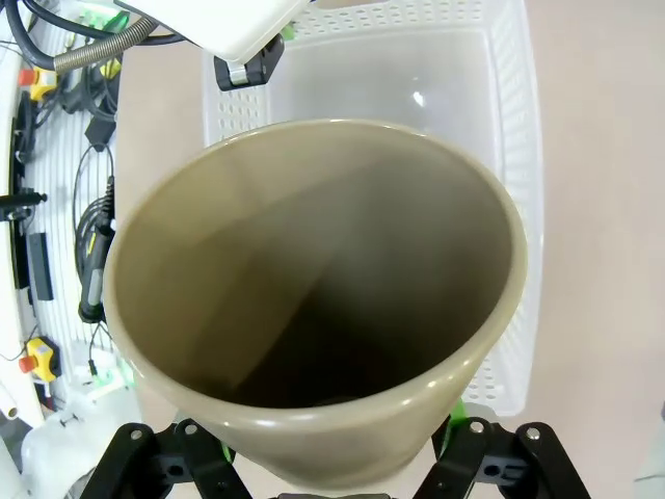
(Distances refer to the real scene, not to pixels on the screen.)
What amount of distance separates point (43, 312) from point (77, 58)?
2.804 feet

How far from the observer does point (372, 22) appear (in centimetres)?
27.6

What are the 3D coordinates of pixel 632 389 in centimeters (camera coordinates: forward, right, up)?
(25.3, 27.1, -11.5)

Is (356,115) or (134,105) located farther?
(134,105)

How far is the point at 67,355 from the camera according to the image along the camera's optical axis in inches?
26.86

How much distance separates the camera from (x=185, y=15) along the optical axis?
0.069 m

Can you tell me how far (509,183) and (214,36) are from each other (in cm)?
25.0

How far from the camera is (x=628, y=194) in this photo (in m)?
0.237

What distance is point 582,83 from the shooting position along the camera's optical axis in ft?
0.769

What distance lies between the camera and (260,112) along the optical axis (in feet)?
0.971

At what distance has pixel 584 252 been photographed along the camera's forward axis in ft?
0.838

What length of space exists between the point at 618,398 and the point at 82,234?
0.796 metres

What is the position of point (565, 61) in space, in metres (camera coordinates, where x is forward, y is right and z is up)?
(0.235, 0.188, 0.164)

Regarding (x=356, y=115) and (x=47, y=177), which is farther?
(x=47, y=177)

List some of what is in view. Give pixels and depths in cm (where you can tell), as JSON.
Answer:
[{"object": "basket", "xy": [508, 125], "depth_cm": 25.9}, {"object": "held cup", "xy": [311, 292]}]

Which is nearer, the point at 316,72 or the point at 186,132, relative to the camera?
the point at 316,72

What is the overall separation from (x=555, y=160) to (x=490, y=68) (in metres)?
0.089

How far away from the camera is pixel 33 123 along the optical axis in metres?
0.574
